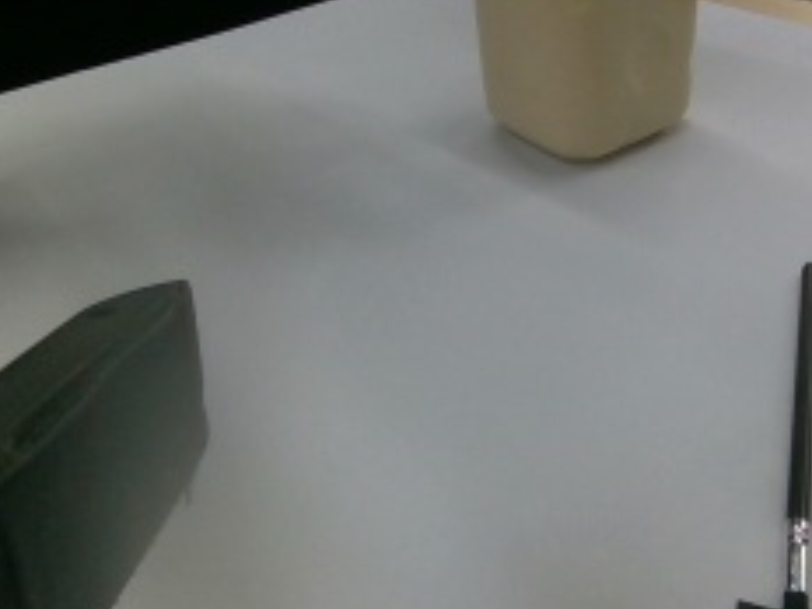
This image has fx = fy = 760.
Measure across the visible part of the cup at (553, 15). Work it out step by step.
Actual span ~ 9.8 cm
Endpoints: (477, 15), (694, 15)
Span in the image = 694 - 477 = 217 px
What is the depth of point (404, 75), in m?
0.467
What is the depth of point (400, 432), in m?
0.234
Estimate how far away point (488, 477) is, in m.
0.217
